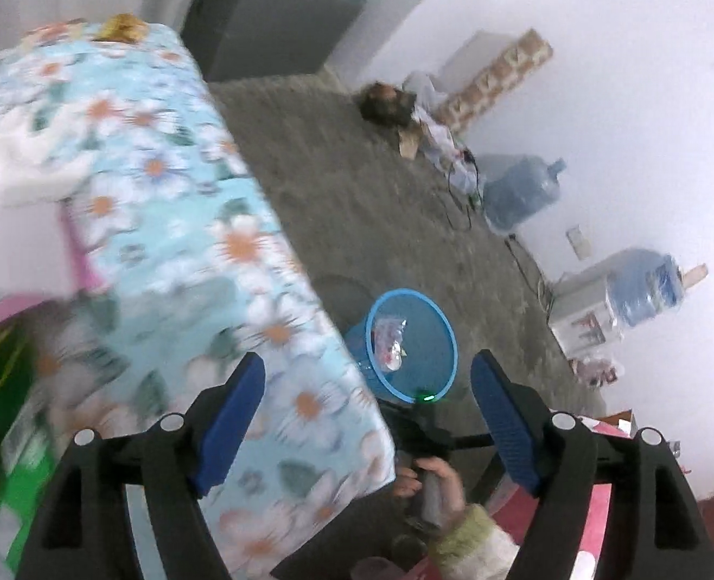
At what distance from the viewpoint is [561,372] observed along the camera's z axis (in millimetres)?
1444

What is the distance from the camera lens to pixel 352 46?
1170 mm

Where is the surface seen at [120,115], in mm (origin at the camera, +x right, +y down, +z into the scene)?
(-223, -158, 220)

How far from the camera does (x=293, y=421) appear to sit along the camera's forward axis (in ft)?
0.717

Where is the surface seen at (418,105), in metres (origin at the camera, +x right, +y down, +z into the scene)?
(0.293, -0.896, 1.434)

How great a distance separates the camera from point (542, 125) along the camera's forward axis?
1.288 metres

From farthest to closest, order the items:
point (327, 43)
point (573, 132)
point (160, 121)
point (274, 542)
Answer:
1. point (573, 132)
2. point (327, 43)
3. point (160, 121)
4. point (274, 542)

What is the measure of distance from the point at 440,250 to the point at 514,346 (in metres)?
0.510

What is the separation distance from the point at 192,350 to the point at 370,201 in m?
0.969

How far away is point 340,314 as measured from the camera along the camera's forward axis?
0.863 meters

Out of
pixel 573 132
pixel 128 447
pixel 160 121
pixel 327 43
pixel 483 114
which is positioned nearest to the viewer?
pixel 128 447

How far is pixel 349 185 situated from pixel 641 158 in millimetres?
1368

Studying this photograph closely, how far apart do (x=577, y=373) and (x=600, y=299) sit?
0.504 metres

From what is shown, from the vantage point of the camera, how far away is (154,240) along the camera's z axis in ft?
0.691

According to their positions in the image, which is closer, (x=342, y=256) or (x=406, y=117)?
(x=342, y=256)

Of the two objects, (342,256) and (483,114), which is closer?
(342,256)

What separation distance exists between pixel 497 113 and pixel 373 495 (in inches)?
66.16

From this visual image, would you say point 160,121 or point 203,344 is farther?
point 160,121

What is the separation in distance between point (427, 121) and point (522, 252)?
33.24 inches

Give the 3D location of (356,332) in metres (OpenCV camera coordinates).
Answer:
(-0.002, 0.085, 0.674)

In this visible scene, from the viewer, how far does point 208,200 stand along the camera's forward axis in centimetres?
24.8

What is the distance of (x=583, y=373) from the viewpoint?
1.568 meters

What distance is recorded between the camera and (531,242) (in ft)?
5.371
